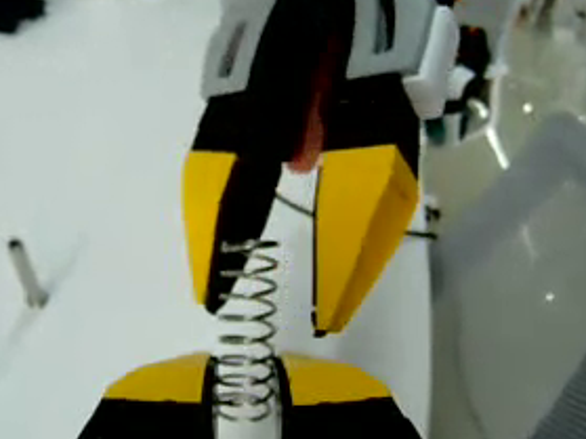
(1) Which is further into the scene, the spot at (30, 177) or the spot at (421, 309)?
Solution: the spot at (30, 177)
(2) Please estimate how far the spot at (30, 177) lies from the spot at (190, 118).
Solution: around 7.8 inches
(3) For the log: distance between the spot at (322, 374) and the spot at (95, 95)?
Solution: around 20.5 inches
(4) Can you tell how far the spot at (95, 95) is from the camera?
Solution: around 20.1 inches
